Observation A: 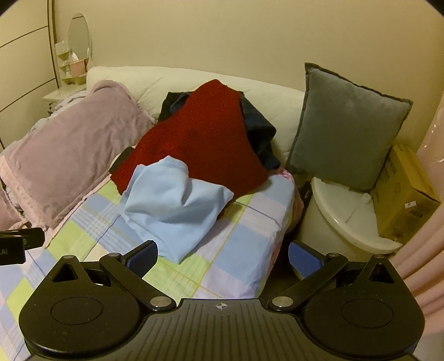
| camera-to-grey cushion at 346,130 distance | 22.5 inches. |
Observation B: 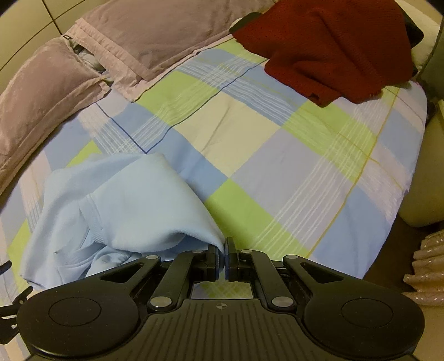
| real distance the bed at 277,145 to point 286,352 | 14.0 inches. |
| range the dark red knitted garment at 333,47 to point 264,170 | 15.3 inches. |
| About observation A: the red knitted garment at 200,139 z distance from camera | 22.7 inches. |
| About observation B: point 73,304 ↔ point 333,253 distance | 12.6 inches. |
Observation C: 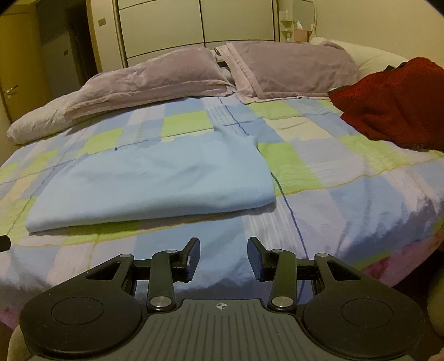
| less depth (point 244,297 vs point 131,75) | Point 244,297. |
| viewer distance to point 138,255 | 9.2 inches. |
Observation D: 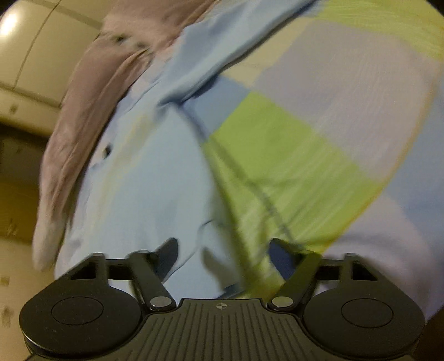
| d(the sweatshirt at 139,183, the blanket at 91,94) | 16.9 inches. |
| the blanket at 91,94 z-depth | 19.7 inches. |
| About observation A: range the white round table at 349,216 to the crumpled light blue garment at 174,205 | 23.4 inches. |
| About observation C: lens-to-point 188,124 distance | 23.0 inches. |
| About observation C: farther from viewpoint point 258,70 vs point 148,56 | Point 148,56. |
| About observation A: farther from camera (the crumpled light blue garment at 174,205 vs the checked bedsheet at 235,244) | The checked bedsheet. |
